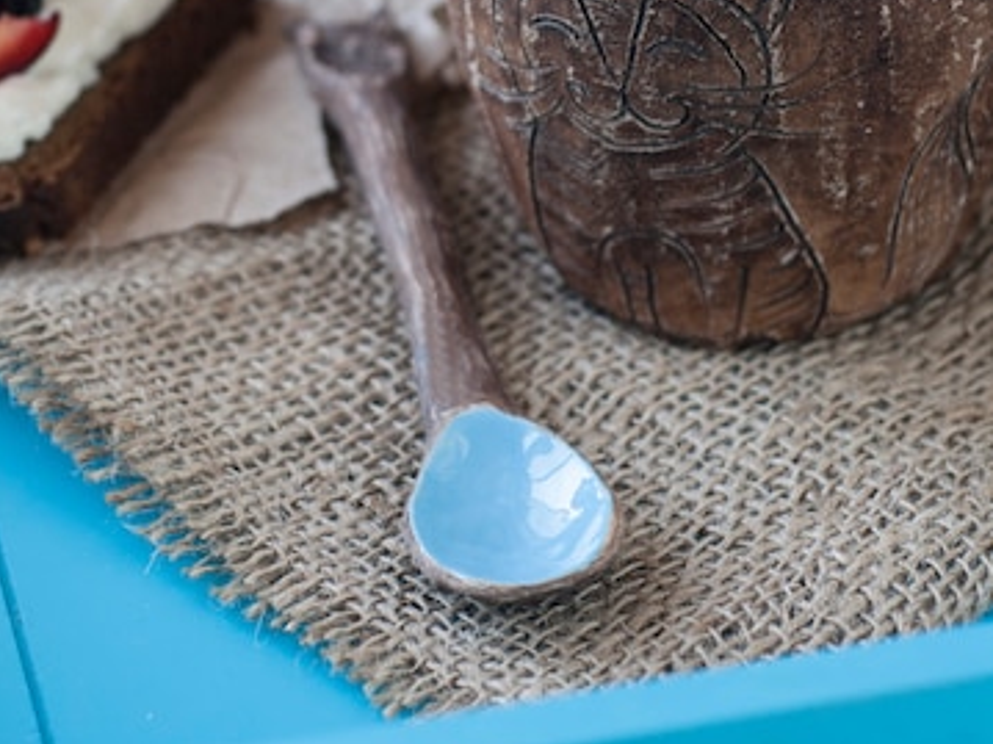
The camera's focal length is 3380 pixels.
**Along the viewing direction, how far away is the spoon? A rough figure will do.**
528 millimetres.

